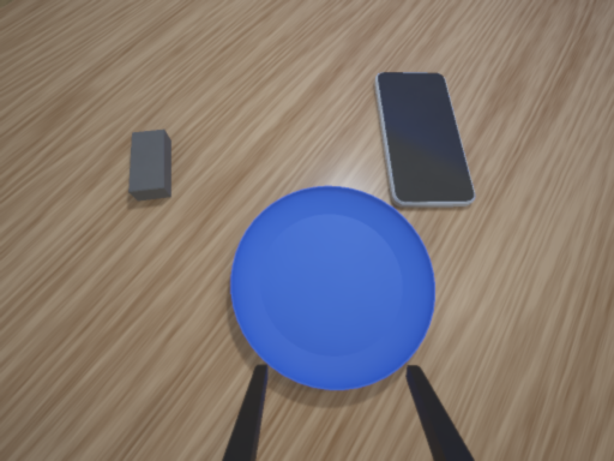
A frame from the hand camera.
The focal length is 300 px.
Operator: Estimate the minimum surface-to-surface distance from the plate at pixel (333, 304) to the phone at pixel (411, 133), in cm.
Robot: approx. 2 centimeters
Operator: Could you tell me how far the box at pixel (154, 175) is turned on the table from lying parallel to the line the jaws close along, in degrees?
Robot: approx. 81°
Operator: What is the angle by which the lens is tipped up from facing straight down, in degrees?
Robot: approx. 21°
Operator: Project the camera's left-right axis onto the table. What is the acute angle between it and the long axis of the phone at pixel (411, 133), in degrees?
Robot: approx. 88°
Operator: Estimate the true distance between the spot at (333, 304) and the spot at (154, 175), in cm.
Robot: approx. 18 centimeters
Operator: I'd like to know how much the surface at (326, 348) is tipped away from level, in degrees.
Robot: approx. 0°
